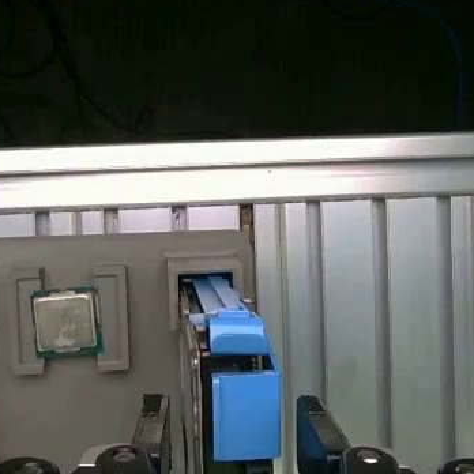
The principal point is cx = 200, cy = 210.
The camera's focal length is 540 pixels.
Input: Locate the disk in 3D relative to the camera. Output x, y, z in centimeters, where the axes are x right, y up, z backward.
Output: (1.3, -5.5, -16.0)
Input: Output the position of the processor chip relative to the camera: x, y, z in centimeters, axes x right, y up, z backward.
Output: (-7.3, -6.1, -29.5)
